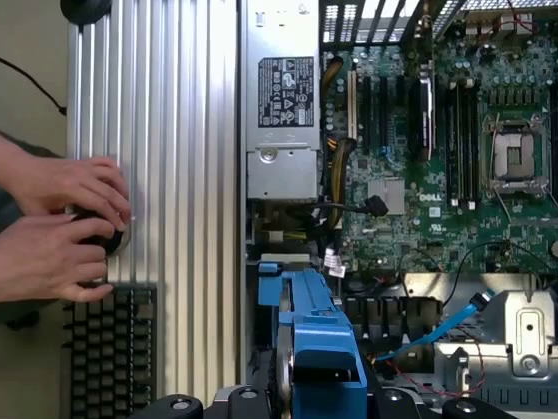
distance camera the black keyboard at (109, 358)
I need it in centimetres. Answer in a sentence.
Seen from the camera, the black keyboard at (109, 358) lies at a depth of 50.0 centimetres.
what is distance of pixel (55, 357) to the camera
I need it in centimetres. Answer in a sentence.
In this image, the depth of pixel (55, 357) is roughly 135.4 centimetres.
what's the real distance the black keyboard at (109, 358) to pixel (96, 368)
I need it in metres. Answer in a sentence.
The segment joining the black keyboard at (109, 358) and pixel (96, 368) has a length of 0.023 metres.
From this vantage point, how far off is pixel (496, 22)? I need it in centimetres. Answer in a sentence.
From the lens, pixel (496, 22) is about 46.8 centimetres away.
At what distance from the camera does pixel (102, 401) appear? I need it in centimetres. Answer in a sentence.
Measured from the camera, pixel (102, 401) is 49.9 centimetres away.
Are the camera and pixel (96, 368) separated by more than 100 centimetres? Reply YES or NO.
NO
